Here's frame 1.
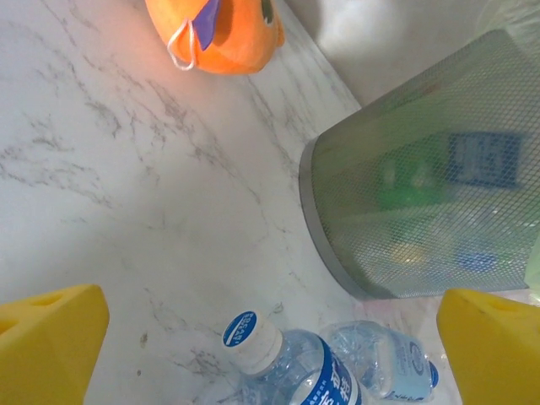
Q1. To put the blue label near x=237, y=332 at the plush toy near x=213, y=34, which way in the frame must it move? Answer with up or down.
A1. up

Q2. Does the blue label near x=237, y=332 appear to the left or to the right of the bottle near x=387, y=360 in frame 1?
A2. left

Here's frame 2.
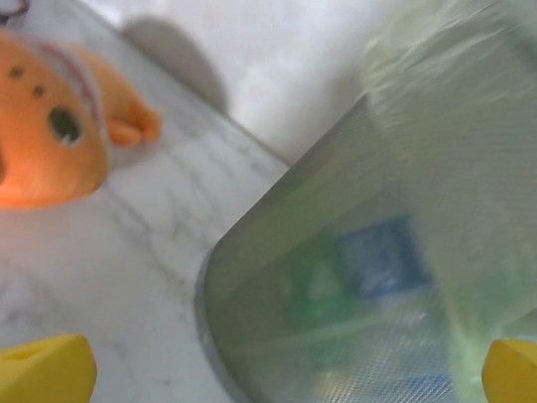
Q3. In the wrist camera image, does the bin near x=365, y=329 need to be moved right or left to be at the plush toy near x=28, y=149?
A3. left

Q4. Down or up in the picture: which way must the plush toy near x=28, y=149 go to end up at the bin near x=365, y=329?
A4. down

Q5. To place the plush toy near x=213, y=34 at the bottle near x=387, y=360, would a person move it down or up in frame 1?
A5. down

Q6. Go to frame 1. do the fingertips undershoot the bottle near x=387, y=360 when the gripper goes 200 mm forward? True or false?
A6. false

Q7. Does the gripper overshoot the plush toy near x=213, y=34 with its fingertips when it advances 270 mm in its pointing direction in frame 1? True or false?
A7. true

